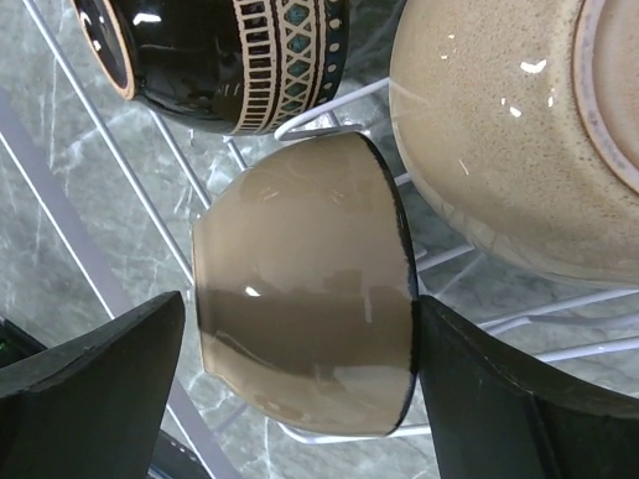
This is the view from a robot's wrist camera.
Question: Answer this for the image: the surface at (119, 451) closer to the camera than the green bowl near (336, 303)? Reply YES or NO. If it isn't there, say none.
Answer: none

Question: At which pixel can you see the speckled bowl, and how far away, in cm? If it isn't there, say none.
Answer: (502, 110), 9.9 centimeters

Question: So which is further, the surface at (384, 163) or the surface at (598, 192)? Answer in a sentence.
Answer: For the surface at (384, 163) versus the surface at (598, 192), the deeper object is the surface at (384, 163).

Question: What's the distance to the black patterned bowl near (217, 24) from the camera position? Answer in a sentence. If it isn't there, say none.
Answer: The distance between the lens and the black patterned bowl near (217, 24) is 13.5 centimeters.

